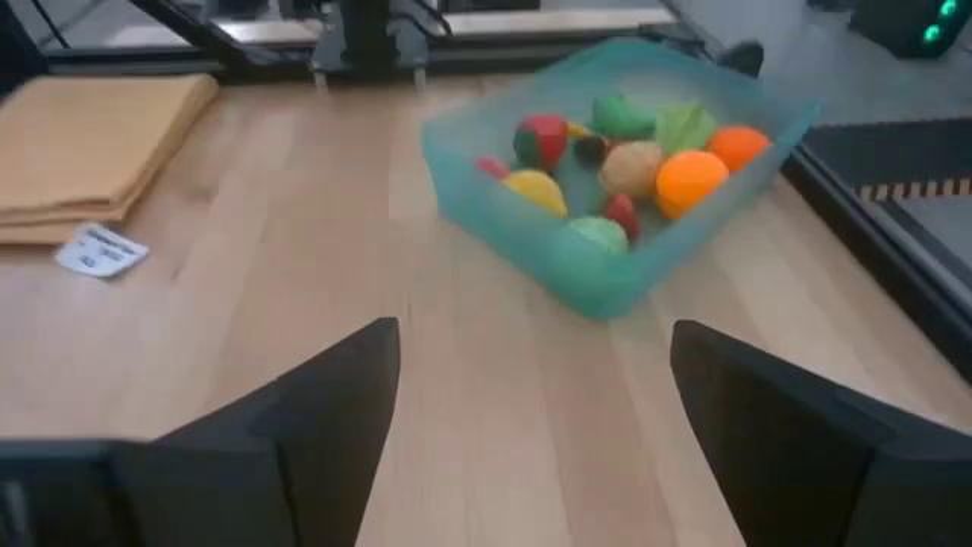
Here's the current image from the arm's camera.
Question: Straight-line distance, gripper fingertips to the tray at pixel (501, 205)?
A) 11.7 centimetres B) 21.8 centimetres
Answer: B

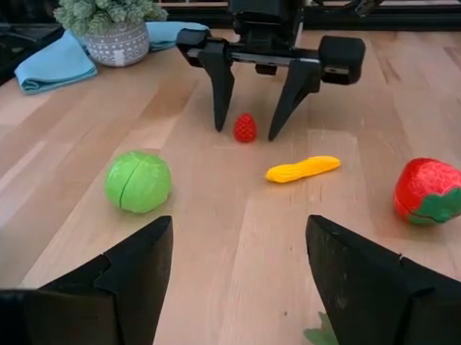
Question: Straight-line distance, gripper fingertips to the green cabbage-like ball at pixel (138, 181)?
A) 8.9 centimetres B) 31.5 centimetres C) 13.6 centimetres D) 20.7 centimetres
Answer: C

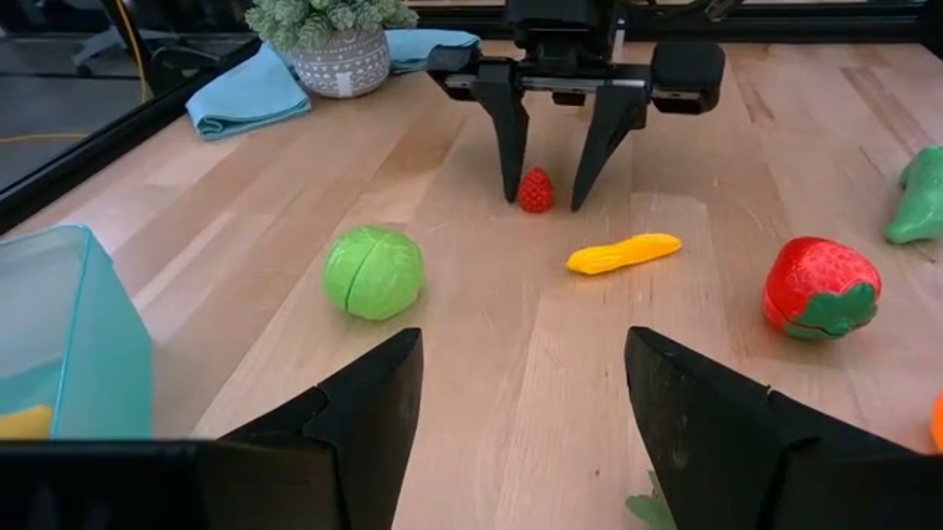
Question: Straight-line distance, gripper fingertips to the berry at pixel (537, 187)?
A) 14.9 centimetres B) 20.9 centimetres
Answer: B

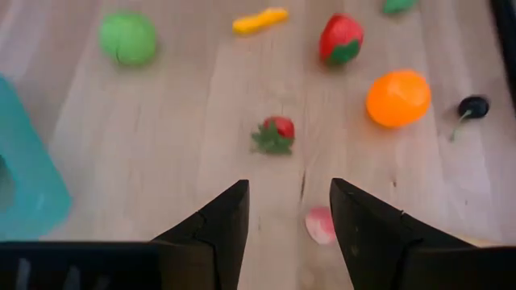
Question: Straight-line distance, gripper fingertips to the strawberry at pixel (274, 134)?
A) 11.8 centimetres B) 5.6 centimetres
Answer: A

